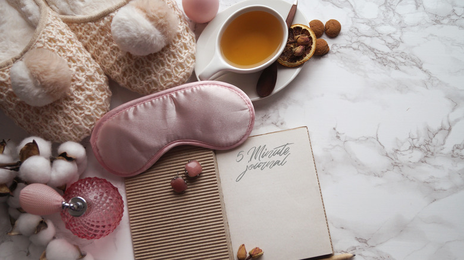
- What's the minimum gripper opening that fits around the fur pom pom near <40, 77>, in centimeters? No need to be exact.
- about 6 centimeters
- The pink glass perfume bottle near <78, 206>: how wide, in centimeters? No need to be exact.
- about 6 centimeters
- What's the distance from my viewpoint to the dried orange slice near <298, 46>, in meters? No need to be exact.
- about 0.53 meters
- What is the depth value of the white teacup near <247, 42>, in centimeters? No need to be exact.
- about 54 centimeters
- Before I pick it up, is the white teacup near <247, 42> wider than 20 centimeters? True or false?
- false
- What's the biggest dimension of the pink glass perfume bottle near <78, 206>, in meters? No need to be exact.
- about 0.12 meters
